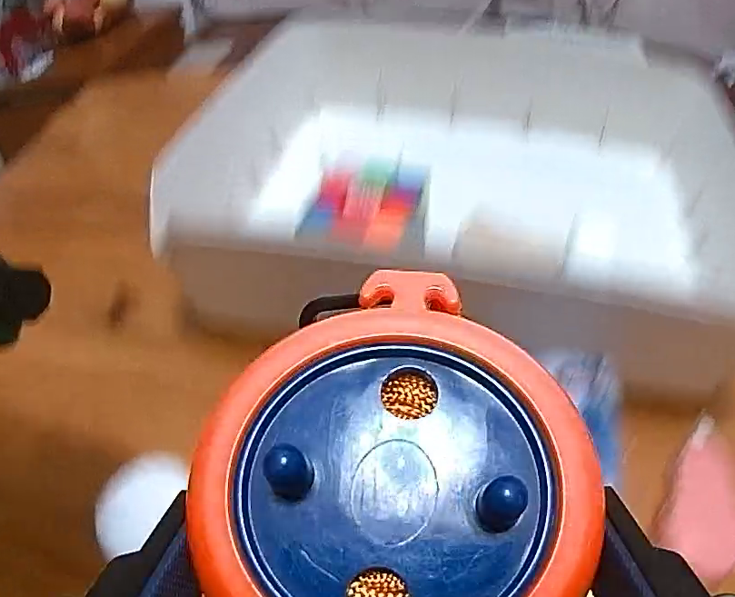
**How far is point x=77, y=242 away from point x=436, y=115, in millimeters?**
288 mm or so.

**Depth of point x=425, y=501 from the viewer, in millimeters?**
The depth is 86 mm.

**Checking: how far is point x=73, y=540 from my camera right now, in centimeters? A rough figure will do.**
It's 23 cm away.

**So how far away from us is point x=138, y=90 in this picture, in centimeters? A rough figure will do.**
Roughly 52 cm.

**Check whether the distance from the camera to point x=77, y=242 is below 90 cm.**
Yes.

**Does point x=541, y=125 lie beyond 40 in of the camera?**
No.

